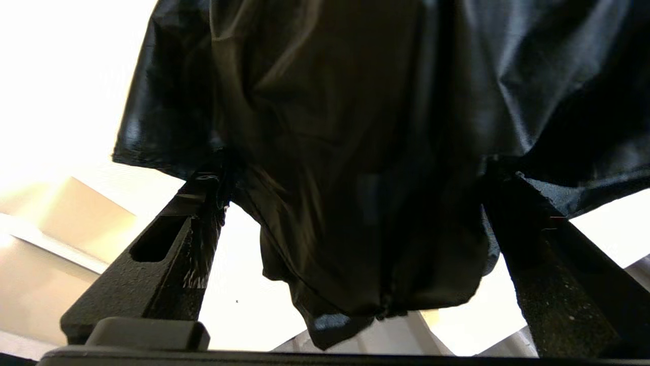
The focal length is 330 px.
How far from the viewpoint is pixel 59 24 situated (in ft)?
0.685

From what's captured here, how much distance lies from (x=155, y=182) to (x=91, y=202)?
5.1cm

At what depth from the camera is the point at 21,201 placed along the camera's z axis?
229 mm

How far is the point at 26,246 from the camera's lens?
223 mm

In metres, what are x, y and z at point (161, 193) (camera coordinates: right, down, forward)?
(-0.148, 0.009, 0.295)

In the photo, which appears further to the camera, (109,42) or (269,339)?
(269,339)

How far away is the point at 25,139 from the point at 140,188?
8.4cm

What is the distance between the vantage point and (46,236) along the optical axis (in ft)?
0.758

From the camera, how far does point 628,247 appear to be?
36.1 centimetres

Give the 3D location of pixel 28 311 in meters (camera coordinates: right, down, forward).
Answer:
(-0.184, 0.079, 0.202)

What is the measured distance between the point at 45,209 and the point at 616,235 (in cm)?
51.5

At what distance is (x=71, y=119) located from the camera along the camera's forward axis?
0.243m

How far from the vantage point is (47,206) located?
0.791 ft

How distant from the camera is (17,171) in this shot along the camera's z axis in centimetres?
23.7

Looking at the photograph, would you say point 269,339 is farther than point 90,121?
Yes

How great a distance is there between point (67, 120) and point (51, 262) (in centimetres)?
10.4
